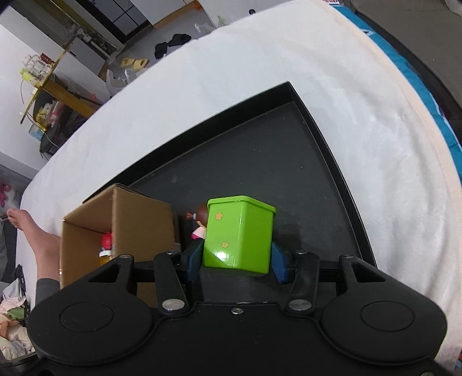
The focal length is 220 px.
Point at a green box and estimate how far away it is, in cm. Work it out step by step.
Location: (238, 232)
Opposite edges: (234, 268), (243, 195)
Size in the image = √((243 - 234)² + (268 - 195)²) = 74 px
Physical size ≈ 4.2 cm
Depth = focal length · physical size / size in the image = 220 · 4.2 / 74 = 12.5 cm
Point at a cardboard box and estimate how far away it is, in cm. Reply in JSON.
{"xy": [138, 214], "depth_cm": 17.9}
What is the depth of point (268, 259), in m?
0.12
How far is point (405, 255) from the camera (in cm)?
13.8
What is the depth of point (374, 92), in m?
0.20
